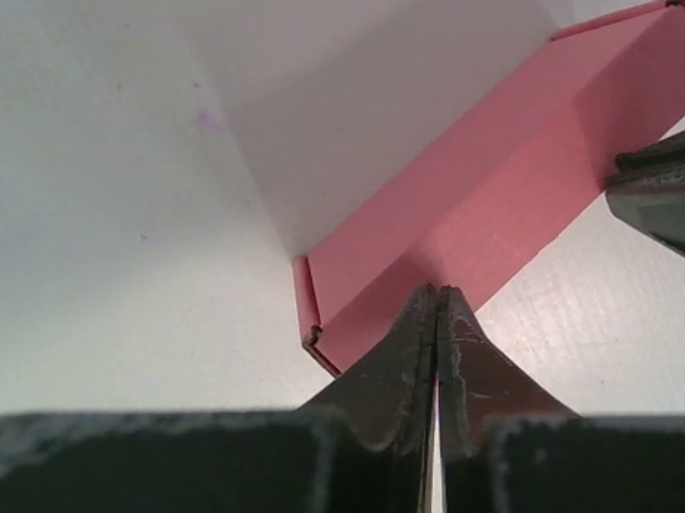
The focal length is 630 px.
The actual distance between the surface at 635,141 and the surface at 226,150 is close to 13.3 cm.
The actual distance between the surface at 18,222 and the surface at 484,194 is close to 15.5 cm.
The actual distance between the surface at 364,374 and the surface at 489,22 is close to 16.7 cm.
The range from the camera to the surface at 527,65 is 21.2 cm.
